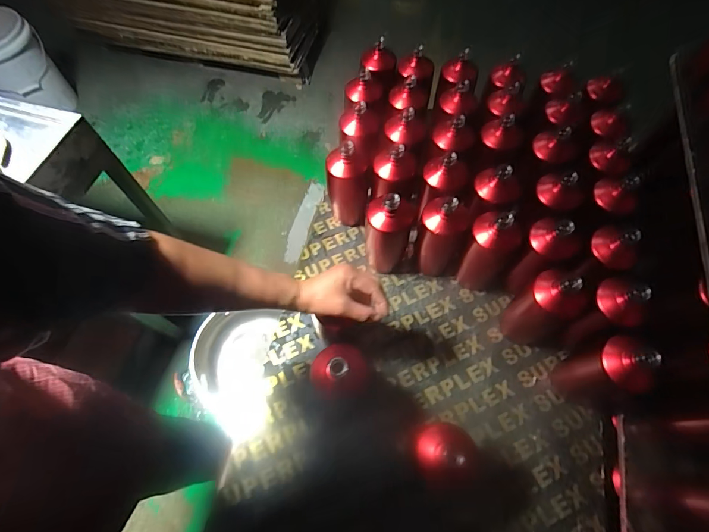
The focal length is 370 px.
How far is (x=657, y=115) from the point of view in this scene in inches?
29.40

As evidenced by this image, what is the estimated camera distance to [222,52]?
1579mm

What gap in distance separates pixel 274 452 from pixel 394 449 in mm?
205

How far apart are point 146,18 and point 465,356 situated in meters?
1.78

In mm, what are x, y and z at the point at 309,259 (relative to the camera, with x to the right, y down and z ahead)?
(-95, -13, 785)

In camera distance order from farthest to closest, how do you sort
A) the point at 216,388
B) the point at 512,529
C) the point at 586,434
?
the point at 216,388 > the point at 586,434 > the point at 512,529

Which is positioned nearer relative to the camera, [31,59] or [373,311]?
[373,311]

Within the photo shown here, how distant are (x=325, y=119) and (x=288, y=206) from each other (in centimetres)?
44.4

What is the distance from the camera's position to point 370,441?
65.1 centimetres

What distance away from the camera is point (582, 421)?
63.0cm

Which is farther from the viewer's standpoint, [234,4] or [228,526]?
[234,4]

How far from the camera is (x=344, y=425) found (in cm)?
65.5

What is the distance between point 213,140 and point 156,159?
241 millimetres

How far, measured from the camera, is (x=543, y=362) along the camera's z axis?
0.68m

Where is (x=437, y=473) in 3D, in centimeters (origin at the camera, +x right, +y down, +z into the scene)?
(13.9, 34.9, 62.1)

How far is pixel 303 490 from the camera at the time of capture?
0.63 meters

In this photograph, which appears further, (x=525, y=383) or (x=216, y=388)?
(x=216, y=388)

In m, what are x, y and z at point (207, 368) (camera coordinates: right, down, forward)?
(-0.430, 0.299, 1.084)

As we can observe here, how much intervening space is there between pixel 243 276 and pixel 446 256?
1.444ft

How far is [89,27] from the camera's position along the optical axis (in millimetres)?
1617

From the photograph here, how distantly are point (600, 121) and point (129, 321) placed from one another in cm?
131.1

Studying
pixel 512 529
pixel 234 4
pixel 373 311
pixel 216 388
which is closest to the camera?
pixel 373 311

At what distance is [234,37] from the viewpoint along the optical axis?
59.37 inches
